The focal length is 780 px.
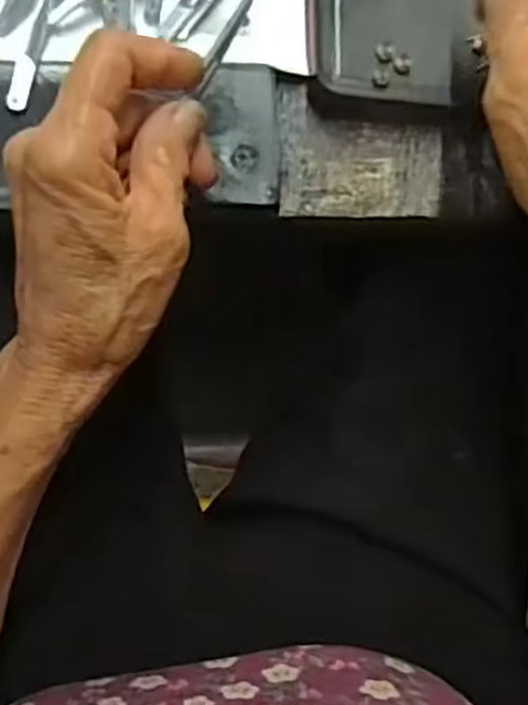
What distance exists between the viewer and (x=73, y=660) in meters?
0.386

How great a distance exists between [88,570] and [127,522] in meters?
0.032

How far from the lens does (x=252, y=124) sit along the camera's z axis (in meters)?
0.322

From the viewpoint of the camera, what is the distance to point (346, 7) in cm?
34.2

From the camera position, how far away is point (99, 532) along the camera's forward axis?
15.69 inches

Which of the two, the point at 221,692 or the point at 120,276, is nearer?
the point at 120,276

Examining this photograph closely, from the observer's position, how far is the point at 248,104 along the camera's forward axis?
12.73 inches

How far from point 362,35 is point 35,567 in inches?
11.25

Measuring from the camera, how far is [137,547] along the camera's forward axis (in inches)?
16.23

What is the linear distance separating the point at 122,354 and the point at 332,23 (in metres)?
0.176

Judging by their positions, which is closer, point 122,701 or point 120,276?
point 120,276

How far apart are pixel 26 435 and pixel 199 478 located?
285 millimetres

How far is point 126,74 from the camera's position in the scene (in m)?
0.248

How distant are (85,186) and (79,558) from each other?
22.3 centimetres

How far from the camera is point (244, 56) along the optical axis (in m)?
0.330

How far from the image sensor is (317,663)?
0.315m

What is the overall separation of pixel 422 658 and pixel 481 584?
54 millimetres

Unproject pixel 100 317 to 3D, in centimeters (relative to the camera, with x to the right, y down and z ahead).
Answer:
(-5.2, -1.1, 24.8)

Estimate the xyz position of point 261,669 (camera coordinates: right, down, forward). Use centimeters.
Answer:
(-0.1, 13.2, 31.5)

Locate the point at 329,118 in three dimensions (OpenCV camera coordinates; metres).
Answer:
(0.028, -0.098, 0.341)
